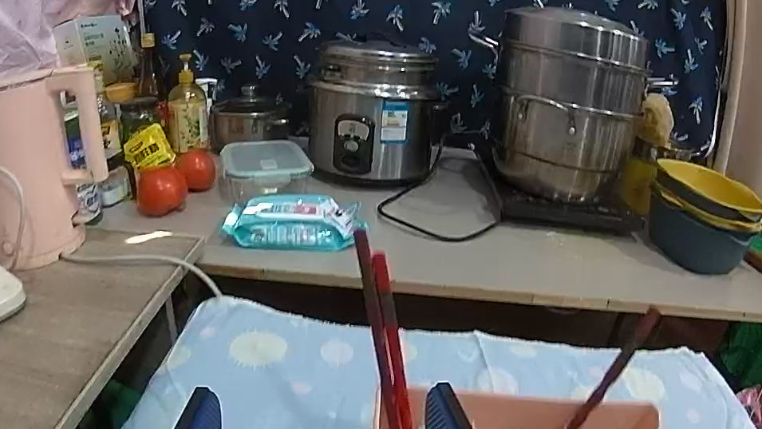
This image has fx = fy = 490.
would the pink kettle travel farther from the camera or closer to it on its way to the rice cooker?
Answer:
farther
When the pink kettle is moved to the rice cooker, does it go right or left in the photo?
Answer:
right
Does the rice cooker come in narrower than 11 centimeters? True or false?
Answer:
false
